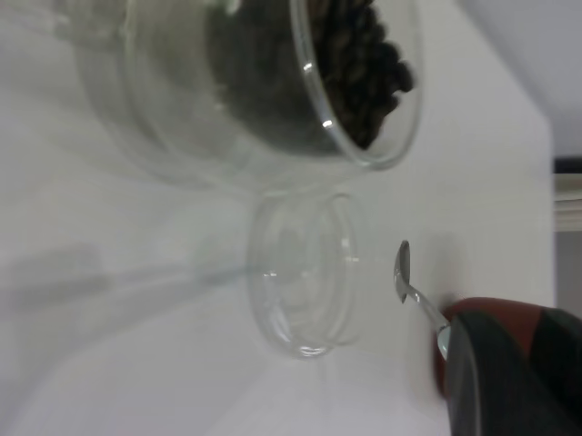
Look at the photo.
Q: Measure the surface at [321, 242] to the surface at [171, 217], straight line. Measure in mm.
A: 110 millimeters
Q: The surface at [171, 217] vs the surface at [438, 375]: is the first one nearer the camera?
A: yes
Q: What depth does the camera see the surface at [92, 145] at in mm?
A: 183 millimeters
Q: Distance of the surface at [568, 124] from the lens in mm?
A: 932 millimeters
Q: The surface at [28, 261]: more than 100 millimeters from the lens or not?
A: yes
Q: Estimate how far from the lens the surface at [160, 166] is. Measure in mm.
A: 207 millimeters
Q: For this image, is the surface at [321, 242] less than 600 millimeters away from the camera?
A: yes
